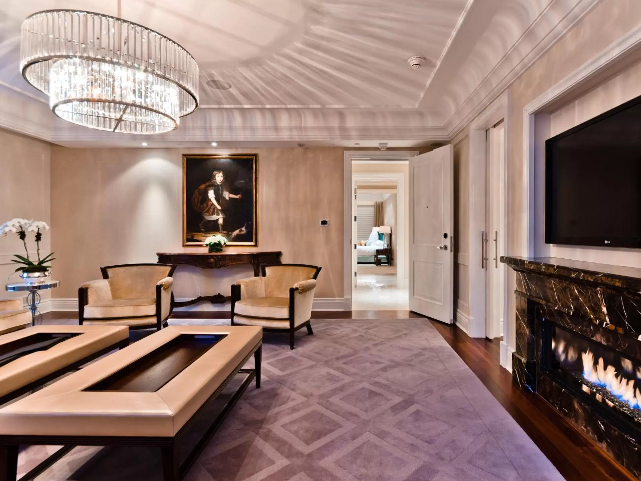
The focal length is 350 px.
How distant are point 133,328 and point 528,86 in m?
4.30

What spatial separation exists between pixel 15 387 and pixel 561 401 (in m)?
3.11

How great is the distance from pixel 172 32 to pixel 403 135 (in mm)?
3039

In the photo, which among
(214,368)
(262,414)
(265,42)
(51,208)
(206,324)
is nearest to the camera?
(214,368)

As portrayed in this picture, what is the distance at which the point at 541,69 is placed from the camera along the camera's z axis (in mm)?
2490

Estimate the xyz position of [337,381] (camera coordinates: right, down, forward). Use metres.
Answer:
(0.14, 1.09, 2.69)

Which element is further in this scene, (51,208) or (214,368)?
(51,208)

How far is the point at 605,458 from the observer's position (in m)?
1.70

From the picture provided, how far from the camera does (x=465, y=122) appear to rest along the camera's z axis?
4059mm

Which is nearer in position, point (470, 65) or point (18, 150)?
point (470, 65)

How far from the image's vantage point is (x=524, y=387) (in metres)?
2.50

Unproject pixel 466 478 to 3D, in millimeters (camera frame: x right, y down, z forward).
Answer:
(682, 1109, 1585)

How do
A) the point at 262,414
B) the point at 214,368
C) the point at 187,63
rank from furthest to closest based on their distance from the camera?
the point at 187,63 → the point at 262,414 → the point at 214,368

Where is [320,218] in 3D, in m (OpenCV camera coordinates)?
(0.01, -0.34, 5.35)

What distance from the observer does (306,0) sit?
2475mm

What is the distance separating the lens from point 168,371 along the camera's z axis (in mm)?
2012

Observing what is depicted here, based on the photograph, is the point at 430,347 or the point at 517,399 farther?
the point at 430,347

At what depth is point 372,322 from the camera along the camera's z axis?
4.49 metres

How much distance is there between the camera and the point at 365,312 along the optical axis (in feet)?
16.8

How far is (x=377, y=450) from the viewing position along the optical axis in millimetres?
1818

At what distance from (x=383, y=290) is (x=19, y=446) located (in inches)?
232

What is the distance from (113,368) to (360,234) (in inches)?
551

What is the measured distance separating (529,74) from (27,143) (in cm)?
619
